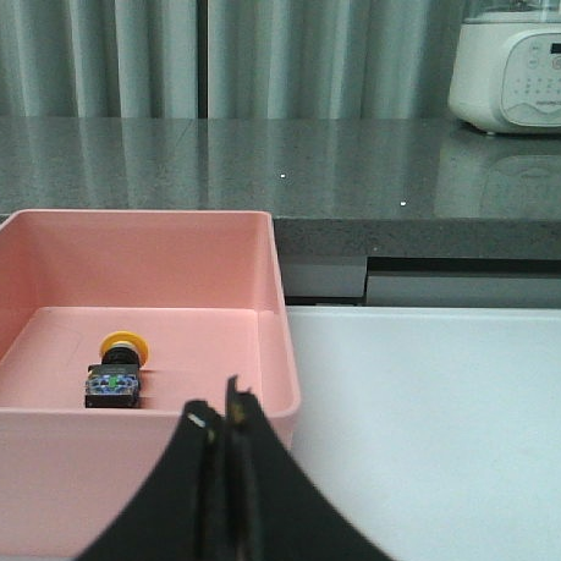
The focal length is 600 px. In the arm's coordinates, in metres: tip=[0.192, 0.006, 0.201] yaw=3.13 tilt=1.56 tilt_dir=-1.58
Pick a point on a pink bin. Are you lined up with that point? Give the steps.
Pink bin: pixel (70, 489)
Spot straight below the gripper: below the picture
Offset right in the picture ≈ -0.080 m
Offset up in the picture ≈ 0.146 m
Picture right, in the arm's axes = (cos(yaw), sin(yaw)) = (cos(3.13), sin(3.13)) = (-1.000, 0.012)
Picture up, in the arm's axes = (-sin(yaw), cos(yaw)) = (-0.012, -1.000)
Move = offset right × picture right + offset up × picture up = -0.080 × (-1.000, 0.012) + 0.146 × (-0.012, -1.000) = (0.078, -0.147) m
Goal = tip + move = (0.192, 0.006) + (0.078, -0.147) = (0.270, -0.141) m
Distance to move = √(0.078² + (-0.147)²) = 0.166 m
Lined up (within 0.02 m)? 0.166 ≥ 0.02, so no
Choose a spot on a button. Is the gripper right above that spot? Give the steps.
Button: pixel (117, 370)
Spot straight below the gripper: below the picture
Offset right in the picture ≈ -0.078 m
Offset up in the picture ≈ 0.285 m
Picture right, in the arm's axes = (cos(yaw), sin(yaw)) = (cos(3.13), sin(3.13)) = (-1.000, 0.012)
Picture up, in the arm's axes = (-sin(yaw), cos(yaw)) = (-0.012, -1.000)
Move = offset right × picture right + offset up × picture up = -0.078 × (-1.000, 0.012) + 0.285 × (-0.012, -1.000) = (0.075, -0.286) m
Goal = tip + move = (0.192, 0.006) + (0.075, -0.286) = (0.267, -0.280) m
Distance to move = √(0.075² + (-0.286)²) = 0.296 m
Lined up (within 0.02 m)? 0.296 ≥ 0.02, so no
